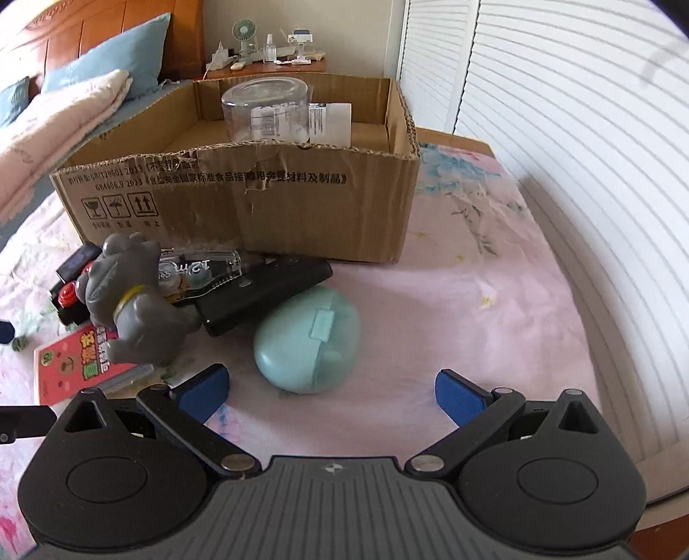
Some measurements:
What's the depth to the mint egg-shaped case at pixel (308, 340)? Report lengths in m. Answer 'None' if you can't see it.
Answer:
0.141 m
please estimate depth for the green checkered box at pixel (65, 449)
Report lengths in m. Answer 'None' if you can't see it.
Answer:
None
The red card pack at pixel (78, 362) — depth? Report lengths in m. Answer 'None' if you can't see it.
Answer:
0.136 m
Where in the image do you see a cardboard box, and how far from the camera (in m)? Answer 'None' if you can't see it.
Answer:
(259, 194), 0.163 m
